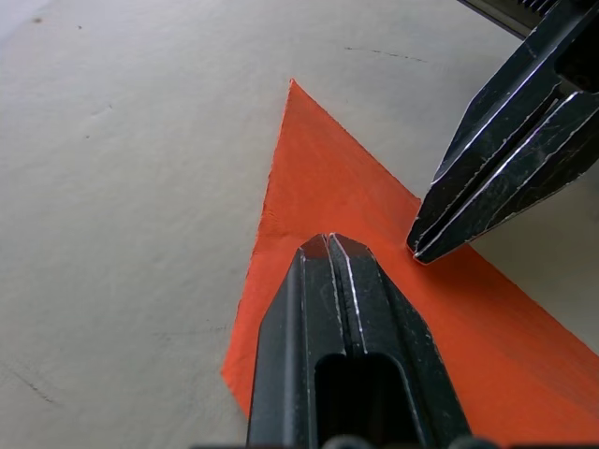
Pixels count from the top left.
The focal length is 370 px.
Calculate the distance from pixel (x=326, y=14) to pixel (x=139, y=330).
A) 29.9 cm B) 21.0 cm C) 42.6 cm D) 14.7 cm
D)

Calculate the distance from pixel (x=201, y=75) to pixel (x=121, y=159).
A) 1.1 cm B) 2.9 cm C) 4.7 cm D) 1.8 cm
C)

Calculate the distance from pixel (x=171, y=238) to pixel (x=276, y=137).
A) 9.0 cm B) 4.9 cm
B)

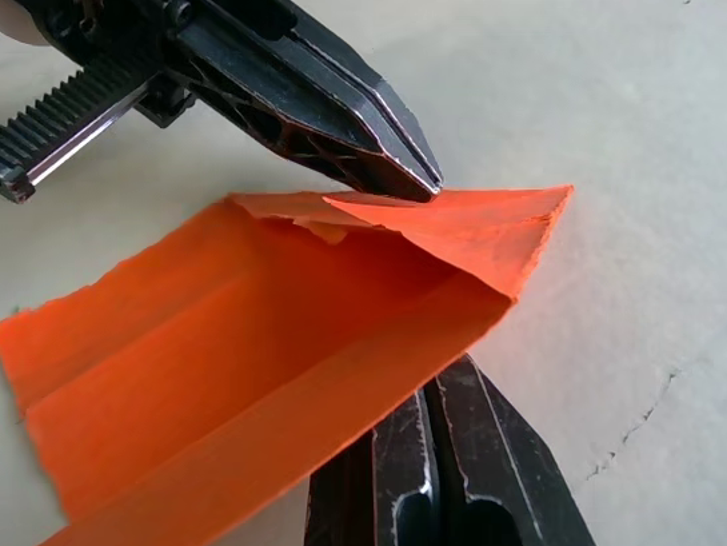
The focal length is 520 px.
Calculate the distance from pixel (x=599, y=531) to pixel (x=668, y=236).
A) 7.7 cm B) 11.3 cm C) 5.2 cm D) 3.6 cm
A)

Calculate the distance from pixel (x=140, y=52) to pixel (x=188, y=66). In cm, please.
1.5 cm

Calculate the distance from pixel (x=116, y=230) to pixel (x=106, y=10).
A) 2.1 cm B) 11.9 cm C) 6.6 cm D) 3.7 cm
C)

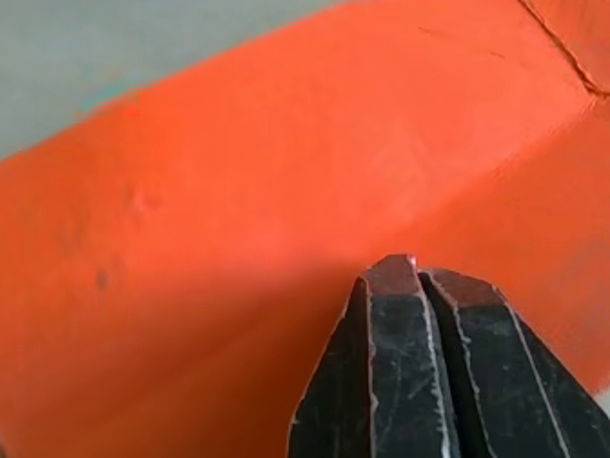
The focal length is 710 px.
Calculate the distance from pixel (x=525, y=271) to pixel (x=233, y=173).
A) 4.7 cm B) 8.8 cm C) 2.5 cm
A)

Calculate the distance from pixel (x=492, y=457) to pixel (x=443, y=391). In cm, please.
0.8 cm

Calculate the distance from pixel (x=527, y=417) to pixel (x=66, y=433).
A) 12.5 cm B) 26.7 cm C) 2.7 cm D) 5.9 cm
D)

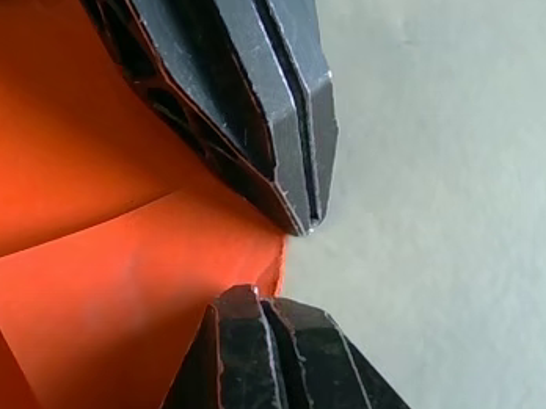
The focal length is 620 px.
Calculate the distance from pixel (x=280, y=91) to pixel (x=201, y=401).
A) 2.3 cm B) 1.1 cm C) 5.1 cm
C)

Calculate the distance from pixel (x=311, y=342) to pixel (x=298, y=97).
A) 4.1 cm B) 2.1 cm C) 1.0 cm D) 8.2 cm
A)

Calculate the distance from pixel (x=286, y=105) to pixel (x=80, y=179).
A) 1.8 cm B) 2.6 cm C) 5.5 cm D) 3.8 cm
D)

